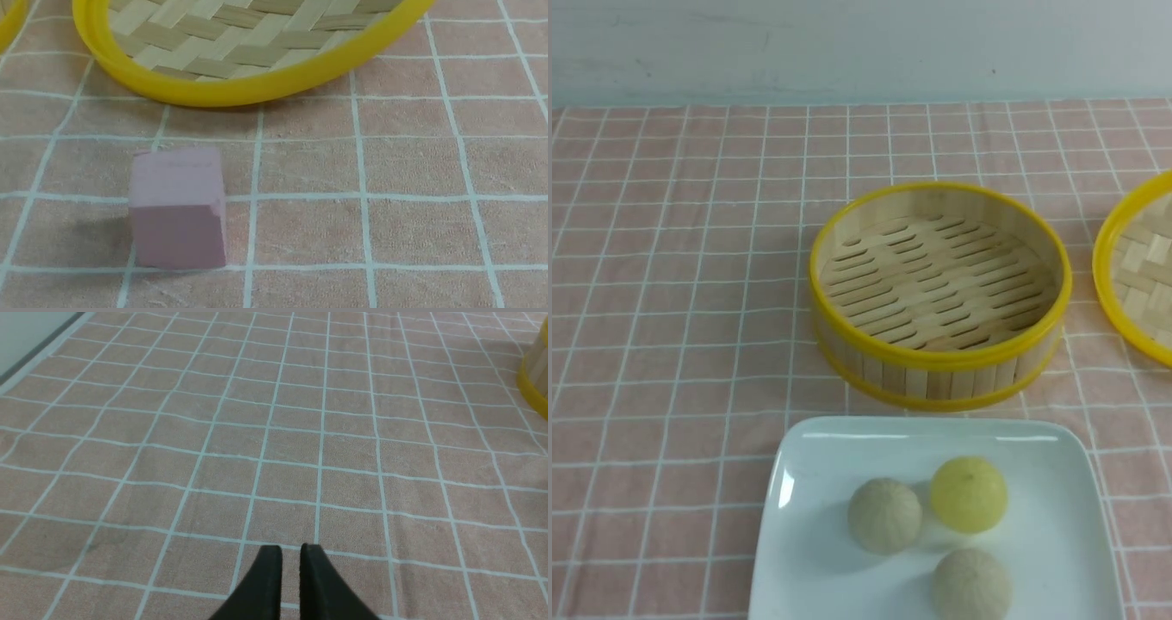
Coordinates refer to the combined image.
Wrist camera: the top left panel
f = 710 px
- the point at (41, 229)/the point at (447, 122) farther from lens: the point at (447, 122)
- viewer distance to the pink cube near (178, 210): 26.6 cm
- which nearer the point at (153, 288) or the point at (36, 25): the point at (153, 288)
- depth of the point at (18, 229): 30.6 cm
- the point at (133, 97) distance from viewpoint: 38.0 cm
